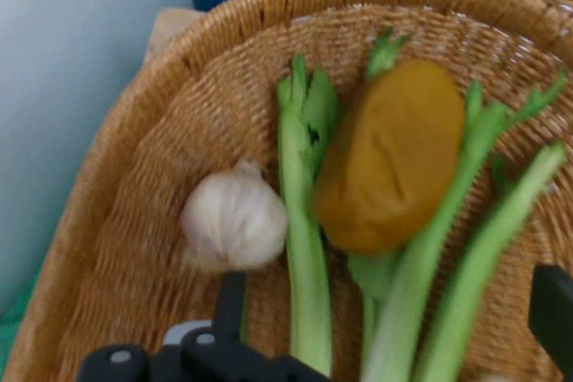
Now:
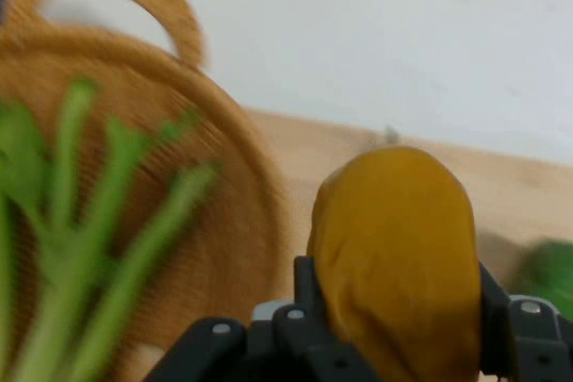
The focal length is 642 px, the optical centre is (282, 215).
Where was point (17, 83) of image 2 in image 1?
[328, 47]
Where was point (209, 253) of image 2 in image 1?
[553, 255]
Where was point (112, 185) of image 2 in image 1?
[456, 166]
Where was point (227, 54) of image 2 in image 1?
hidden
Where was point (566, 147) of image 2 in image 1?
out of view
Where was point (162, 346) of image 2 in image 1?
[505, 370]
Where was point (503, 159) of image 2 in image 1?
out of view
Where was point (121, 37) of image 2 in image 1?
out of view
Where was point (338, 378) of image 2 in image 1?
on the gripper
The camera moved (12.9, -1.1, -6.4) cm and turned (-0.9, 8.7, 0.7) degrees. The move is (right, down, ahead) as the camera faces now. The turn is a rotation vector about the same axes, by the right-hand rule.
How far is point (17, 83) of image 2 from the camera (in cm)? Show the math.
Same point in image 1: (328, 47)
Lens distortion: small
With the camera's turn undone = (328, 47) rotated by (0.9, -8.7, -0.7) degrees = (228, 36)
Parallax in x = 228 - 17 = 211 px
Pixels from centre = 228 - 282 = -54 px
Depth = (focal length * move right - pixels from centre * move ahead) / parallax = (642 * 12.9 - (-54) * (-6.4)) / 211 = (8281.8 - 345.6) / 211 = 7936.2 / 211 = 37.6 cm
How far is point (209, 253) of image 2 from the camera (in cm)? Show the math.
Same point in image 1: (553, 255)
Lens distortion: small
With the camera's turn undone = (553, 255) rotated by (0.9, -8.7, -0.7) degrees = (444, 241)
Parallax in x = 444 - 209 = 235 px
Pixels from centre = 444 - 282 = 162 px
Depth = (focal length * move right - pixels from centre * move ahead) / parallax = (642 * 12.9 - 162 * (-6.4)) / 235 = (8281.8 - (-1036.8)) / 235 = 9318.6 / 235 = 39.7 cm
